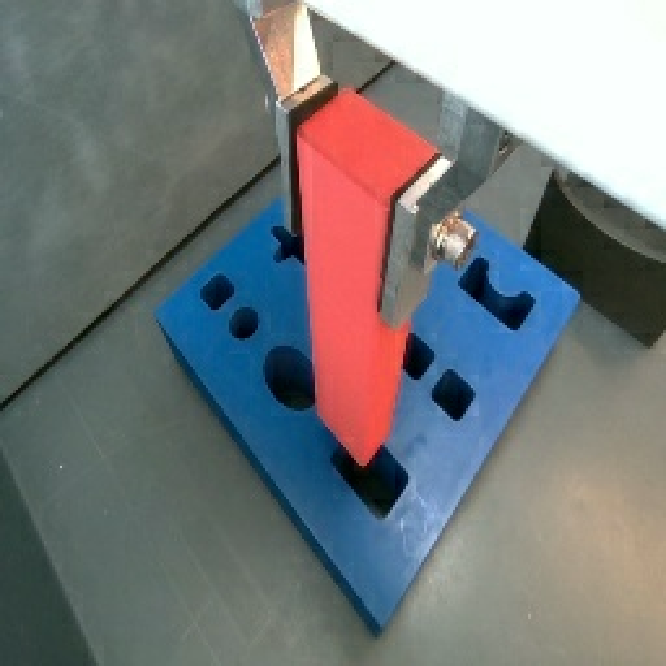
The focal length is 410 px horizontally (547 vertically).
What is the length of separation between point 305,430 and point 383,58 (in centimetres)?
40.8

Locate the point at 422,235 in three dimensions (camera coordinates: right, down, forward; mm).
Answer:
(28, -22, 116)

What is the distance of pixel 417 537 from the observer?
0.232m

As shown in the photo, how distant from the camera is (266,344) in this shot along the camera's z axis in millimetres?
293

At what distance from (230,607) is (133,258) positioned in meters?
0.249

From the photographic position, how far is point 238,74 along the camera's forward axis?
0.422m

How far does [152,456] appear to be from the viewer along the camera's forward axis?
312mm

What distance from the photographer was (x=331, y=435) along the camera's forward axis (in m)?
0.260

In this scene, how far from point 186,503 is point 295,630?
0.338 ft

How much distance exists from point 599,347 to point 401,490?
20.3cm

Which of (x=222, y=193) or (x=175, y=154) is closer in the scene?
(x=175, y=154)

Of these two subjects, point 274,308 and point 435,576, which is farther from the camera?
point 274,308

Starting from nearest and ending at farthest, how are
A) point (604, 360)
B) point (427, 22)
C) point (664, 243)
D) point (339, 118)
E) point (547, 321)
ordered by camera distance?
point (427, 22), point (339, 118), point (547, 321), point (604, 360), point (664, 243)

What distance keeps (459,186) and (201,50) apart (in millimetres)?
380

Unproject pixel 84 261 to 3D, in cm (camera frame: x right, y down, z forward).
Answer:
(-21.3, -4.9, 35.7)

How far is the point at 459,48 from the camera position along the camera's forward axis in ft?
0.246

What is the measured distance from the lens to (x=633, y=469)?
0.958 feet

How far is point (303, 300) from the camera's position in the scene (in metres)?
0.309

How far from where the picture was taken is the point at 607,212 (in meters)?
0.390

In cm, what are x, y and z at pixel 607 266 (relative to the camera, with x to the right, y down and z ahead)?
(22.9, -4.2, 32.7)

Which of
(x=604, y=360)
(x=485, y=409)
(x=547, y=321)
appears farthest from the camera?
(x=604, y=360)

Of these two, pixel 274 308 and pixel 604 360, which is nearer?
pixel 274 308

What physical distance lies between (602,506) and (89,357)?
0.413 m
